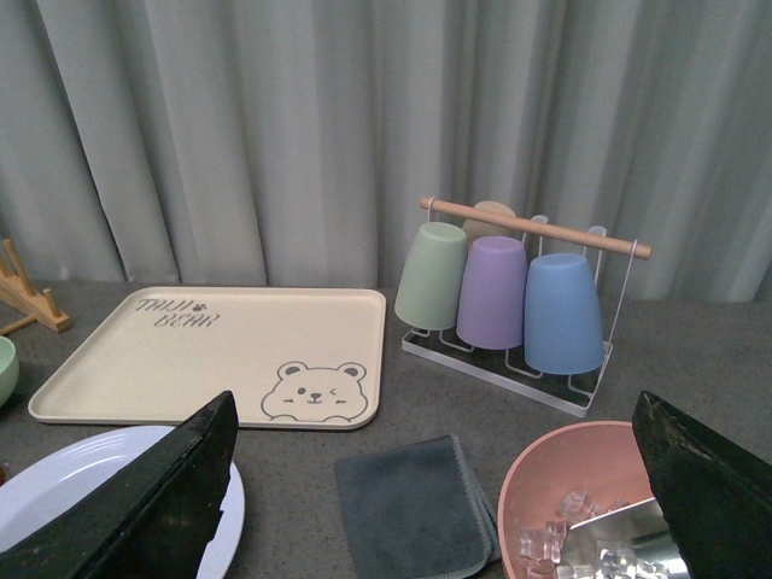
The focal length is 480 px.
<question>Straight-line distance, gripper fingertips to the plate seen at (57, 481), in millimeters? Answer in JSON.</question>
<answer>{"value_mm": 449}</answer>
